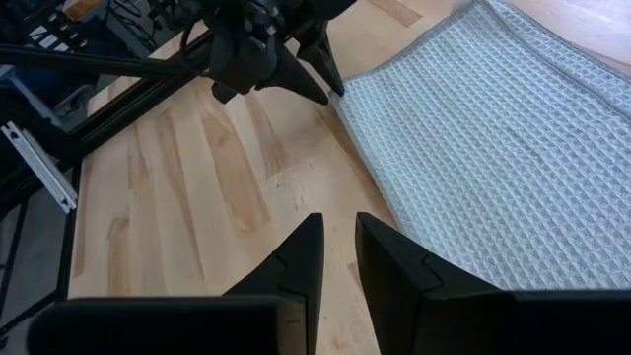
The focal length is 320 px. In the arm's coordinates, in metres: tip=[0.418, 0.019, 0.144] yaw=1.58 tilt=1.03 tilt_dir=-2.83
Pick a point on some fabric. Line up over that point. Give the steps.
Fabric: pixel (487, 119)
Spot straight below the gripper: (427, 314)
Offset right in the image ≈ 0.079 m
Offset up in the image ≈ 0.149 m
Image right, in the arm's axes = (cos(yaw), sin(yaw)) = (cos(1.58), sin(1.58)) = (-0.009, 1.000)
Image up, in the arm's axes = (-sin(yaw), cos(yaw)) = (-1.000, -0.009)
Move = offset right * image right + offset up * image up = 0.079 * (-0.009, 1.000) + 0.149 * (-1.000, -0.009) = (-0.150, 0.078) m
Goal = tip + move = (0.418, 0.019) + (-0.150, 0.078) = (0.268, 0.097) m
Distance to move = sqrt((-0.150)^2 + 0.078^2) = 0.169 m
Lined up before the move (within 0.02 m)? 0.169 >= 0.02, so no
